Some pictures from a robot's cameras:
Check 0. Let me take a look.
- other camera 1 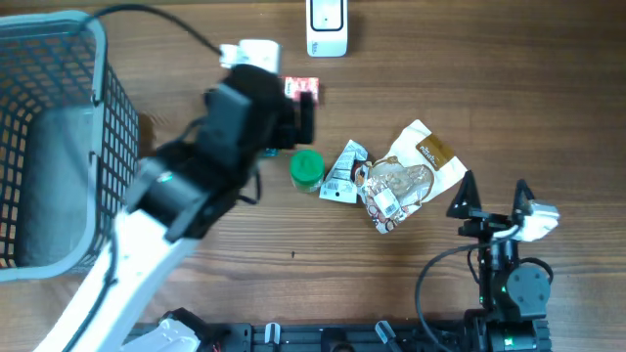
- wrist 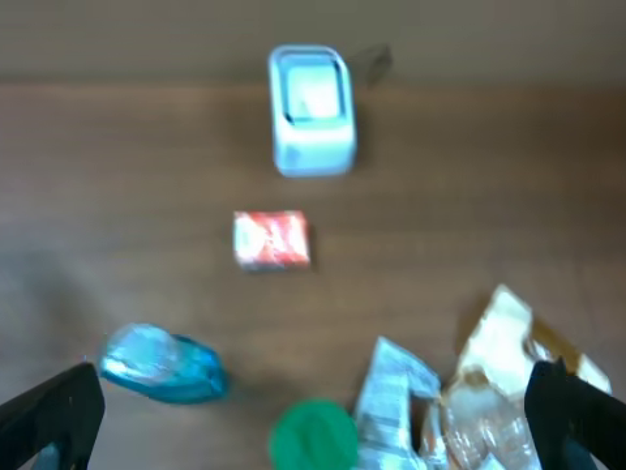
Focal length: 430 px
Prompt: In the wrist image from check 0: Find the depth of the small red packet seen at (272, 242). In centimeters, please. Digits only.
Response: 44.3

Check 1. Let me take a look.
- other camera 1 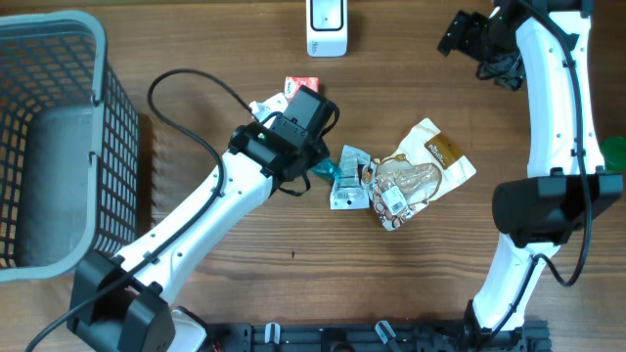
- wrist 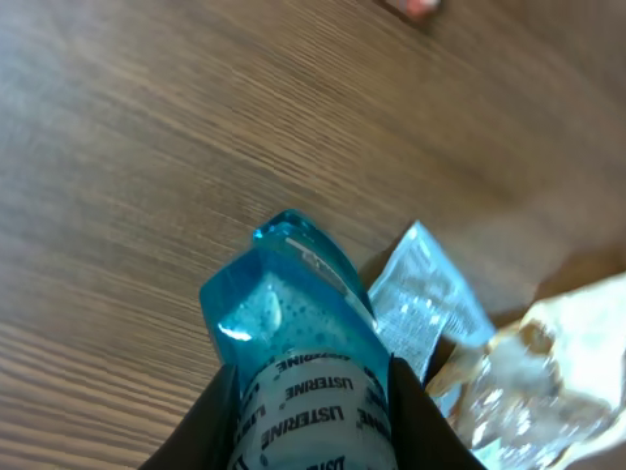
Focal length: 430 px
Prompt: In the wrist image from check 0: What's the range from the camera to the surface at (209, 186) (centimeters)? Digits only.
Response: 49.9

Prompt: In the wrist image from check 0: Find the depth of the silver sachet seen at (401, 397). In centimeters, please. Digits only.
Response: 38.4

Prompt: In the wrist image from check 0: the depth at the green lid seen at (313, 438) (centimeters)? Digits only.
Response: 31.8

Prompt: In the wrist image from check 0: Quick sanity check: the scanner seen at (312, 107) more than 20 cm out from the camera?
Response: Yes.

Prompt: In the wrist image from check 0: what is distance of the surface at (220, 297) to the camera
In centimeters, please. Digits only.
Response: 44.0

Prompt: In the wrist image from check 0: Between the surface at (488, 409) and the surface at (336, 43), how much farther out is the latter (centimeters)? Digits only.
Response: 14.9

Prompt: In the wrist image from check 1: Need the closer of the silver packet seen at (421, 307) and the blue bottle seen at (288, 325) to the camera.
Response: blue bottle

